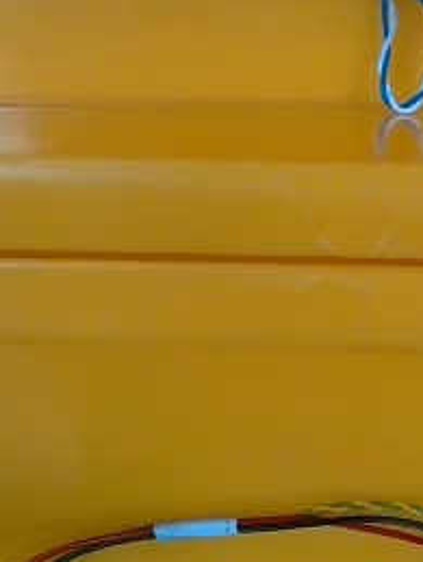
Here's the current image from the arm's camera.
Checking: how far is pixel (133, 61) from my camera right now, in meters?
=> About 0.199 m
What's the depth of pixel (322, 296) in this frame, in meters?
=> About 0.139 m
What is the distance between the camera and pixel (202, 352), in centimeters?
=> About 21.3 cm
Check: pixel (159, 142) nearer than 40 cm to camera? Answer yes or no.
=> Yes
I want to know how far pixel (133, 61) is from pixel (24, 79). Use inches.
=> About 1.0 in
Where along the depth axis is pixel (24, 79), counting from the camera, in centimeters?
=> About 20.4 cm
